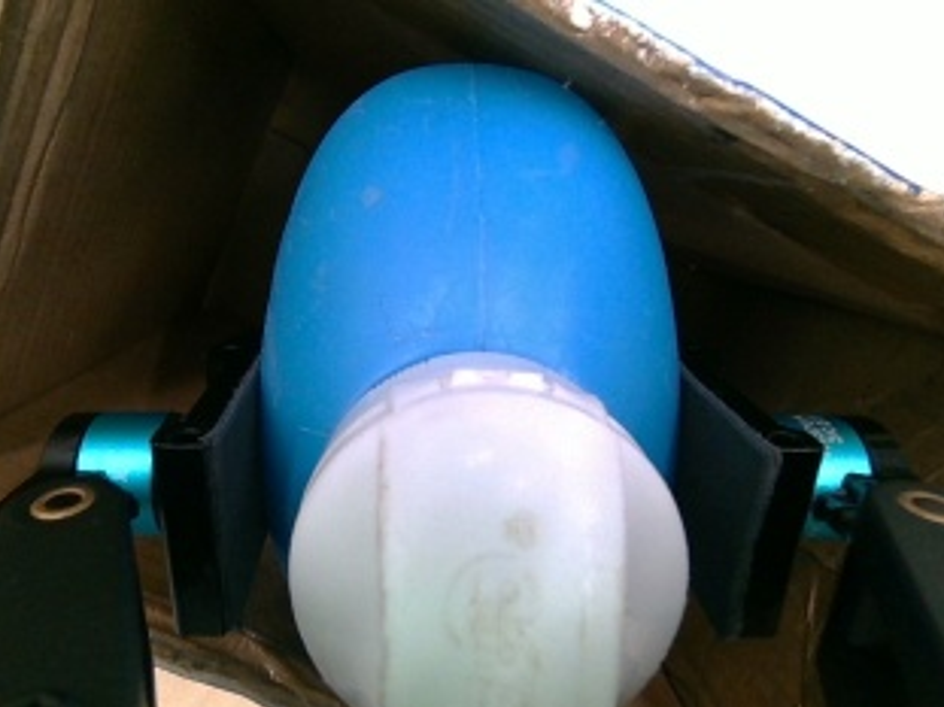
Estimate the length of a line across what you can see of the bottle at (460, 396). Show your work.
Actual size ≈ 5.4 cm
Endpoints: (265, 403), (675, 389)
Size in the image = √((675 − 265)² + (403 − 389)²) = 410 px
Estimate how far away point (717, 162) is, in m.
0.088
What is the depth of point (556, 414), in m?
0.060
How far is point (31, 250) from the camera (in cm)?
10.2
